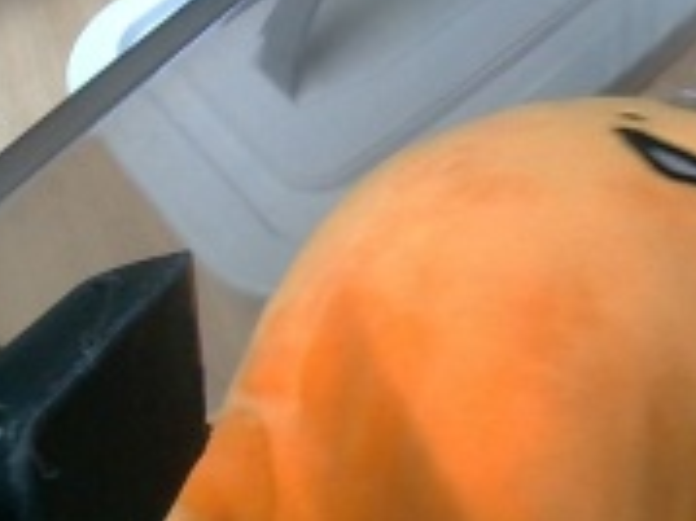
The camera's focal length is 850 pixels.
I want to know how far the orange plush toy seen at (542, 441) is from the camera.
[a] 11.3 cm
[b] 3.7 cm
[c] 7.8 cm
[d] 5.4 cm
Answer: a
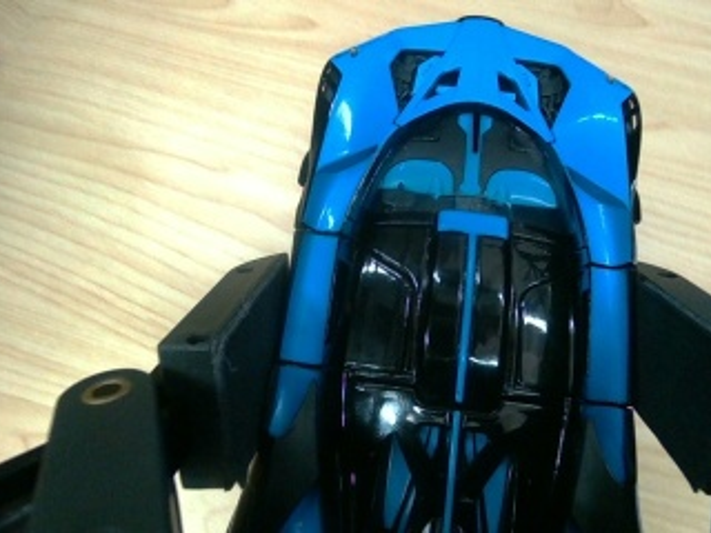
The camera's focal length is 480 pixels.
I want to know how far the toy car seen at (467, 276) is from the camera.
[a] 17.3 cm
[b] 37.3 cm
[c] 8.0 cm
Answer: c
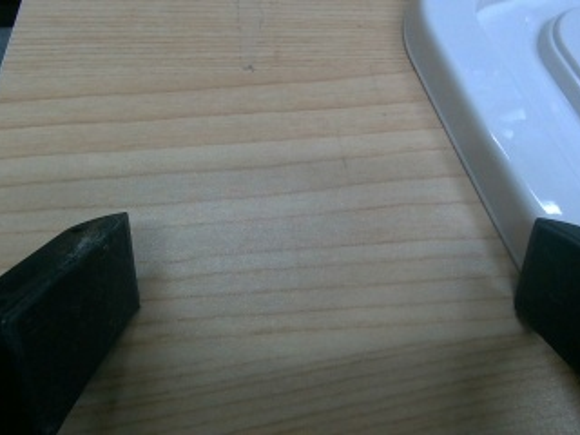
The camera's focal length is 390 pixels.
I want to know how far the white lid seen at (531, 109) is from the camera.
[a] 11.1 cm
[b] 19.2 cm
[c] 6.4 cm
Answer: a
